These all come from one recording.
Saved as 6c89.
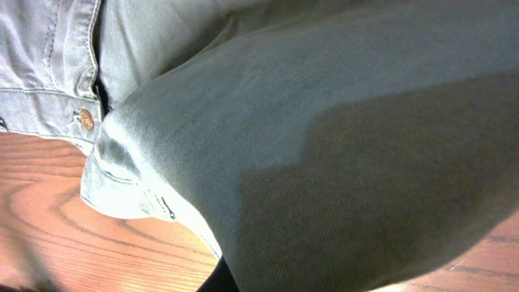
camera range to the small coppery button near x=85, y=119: 19.8 cm
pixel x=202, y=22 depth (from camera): 14.3 cm
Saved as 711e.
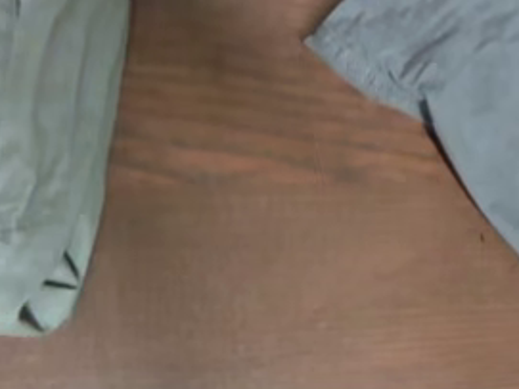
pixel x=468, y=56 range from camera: 39.1 cm
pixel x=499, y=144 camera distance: 38.2 cm
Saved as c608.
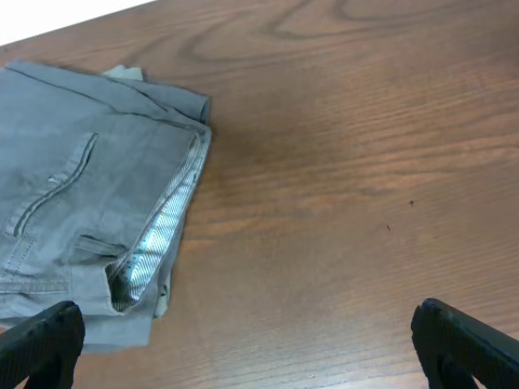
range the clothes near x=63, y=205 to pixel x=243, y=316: 20.5 cm
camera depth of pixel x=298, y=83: 43.2 cm
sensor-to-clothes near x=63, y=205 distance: 31.1 cm
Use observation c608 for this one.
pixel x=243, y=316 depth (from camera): 36.3 cm
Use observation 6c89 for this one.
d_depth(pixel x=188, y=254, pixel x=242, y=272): 16.7 cm
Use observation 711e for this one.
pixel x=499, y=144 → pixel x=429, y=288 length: 10.5 cm
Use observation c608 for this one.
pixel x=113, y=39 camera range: 47.1 cm
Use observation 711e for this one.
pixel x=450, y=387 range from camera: 34.9 cm
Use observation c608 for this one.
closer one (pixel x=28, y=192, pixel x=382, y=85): Pixel x=28, y=192
